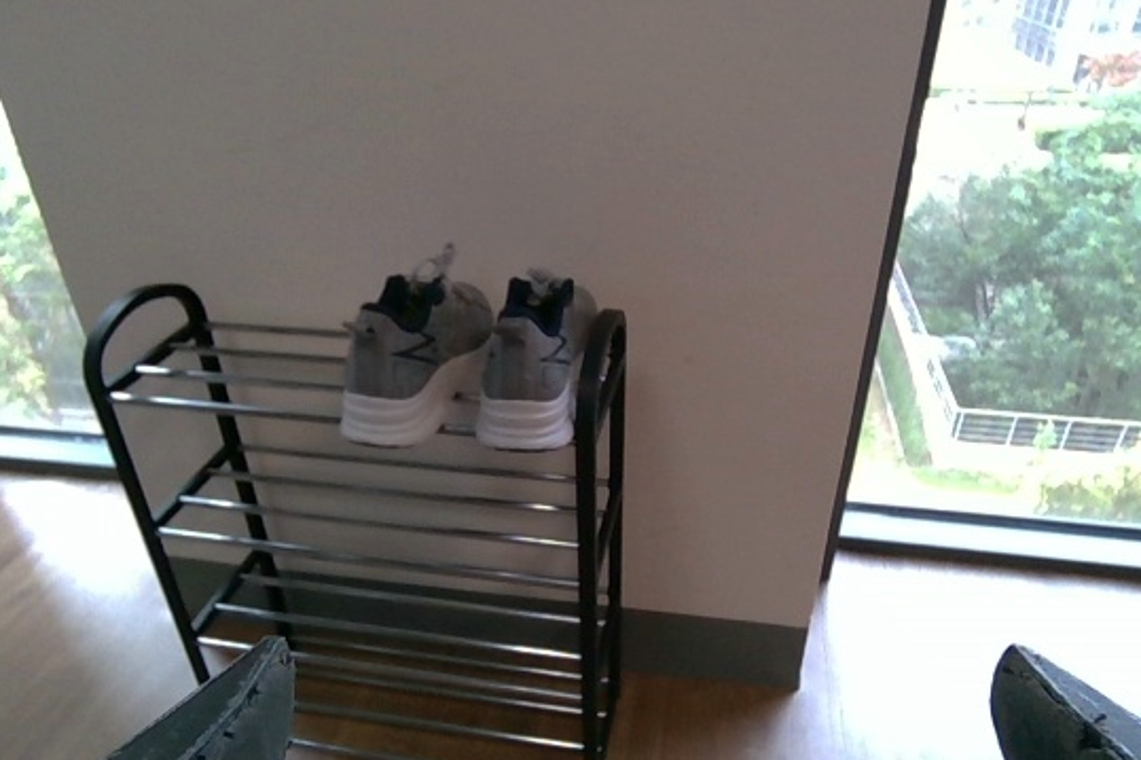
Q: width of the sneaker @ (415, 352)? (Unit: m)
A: 0.100 m
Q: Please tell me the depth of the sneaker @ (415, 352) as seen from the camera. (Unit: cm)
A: 67.7 cm
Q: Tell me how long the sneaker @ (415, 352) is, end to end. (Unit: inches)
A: 6.4 in
